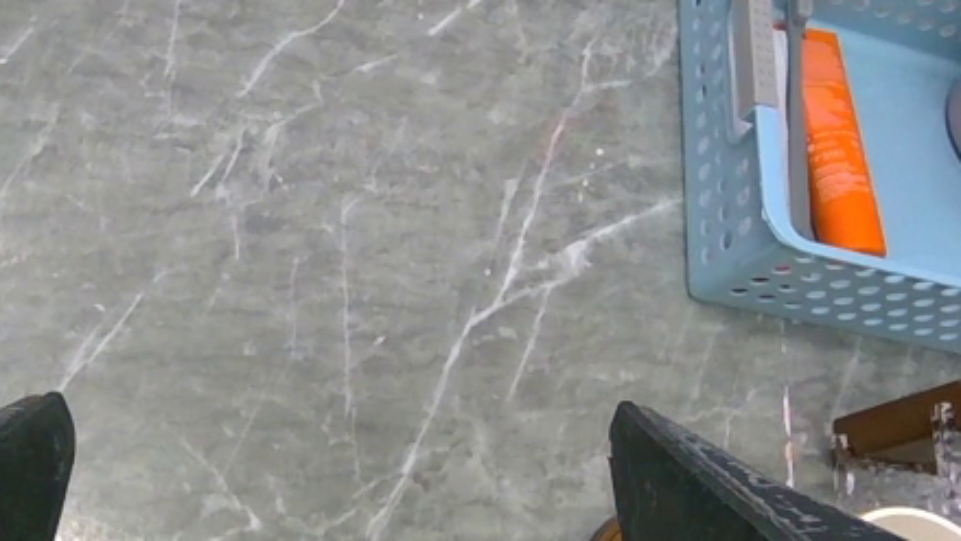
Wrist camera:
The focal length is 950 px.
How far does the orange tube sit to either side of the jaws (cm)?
Right: 23.5 centimetres
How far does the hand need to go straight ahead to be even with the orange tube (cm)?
25.0 centimetres
